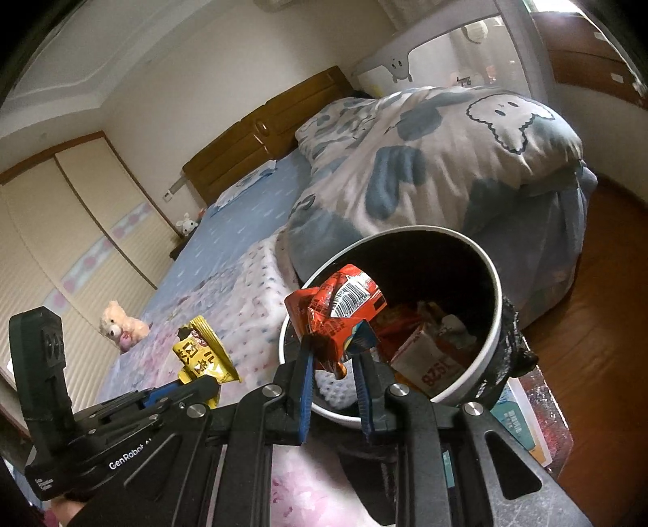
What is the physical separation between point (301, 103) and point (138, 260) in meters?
2.074

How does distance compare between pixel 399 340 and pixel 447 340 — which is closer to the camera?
pixel 447 340

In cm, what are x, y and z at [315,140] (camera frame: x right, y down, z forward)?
(-8.1, -79.5, 128.2)

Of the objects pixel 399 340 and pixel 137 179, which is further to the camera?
pixel 137 179

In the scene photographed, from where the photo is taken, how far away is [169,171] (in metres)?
2.072

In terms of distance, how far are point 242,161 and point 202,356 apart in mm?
2361

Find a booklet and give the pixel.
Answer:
(519, 422)

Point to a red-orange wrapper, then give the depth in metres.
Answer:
(340,308), 0.122 metres

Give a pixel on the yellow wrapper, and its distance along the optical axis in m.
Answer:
[203, 357], 0.171 m

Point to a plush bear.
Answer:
(122, 328)

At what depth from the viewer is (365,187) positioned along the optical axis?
0.371m

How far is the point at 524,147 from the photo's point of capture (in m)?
0.247

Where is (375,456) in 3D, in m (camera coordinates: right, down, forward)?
(0.030, 0.117, 0.133)

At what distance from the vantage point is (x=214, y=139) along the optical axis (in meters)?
1.968

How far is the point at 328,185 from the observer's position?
449 millimetres

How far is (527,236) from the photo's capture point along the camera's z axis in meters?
0.363

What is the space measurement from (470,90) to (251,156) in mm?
2131

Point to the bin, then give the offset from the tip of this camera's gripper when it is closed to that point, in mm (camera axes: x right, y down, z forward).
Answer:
(496,316), offset (110, -11, 9)

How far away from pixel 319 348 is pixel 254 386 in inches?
6.30

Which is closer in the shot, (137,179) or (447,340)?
(447,340)

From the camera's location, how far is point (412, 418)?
0.201 feet

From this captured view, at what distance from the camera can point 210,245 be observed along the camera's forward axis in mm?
1191
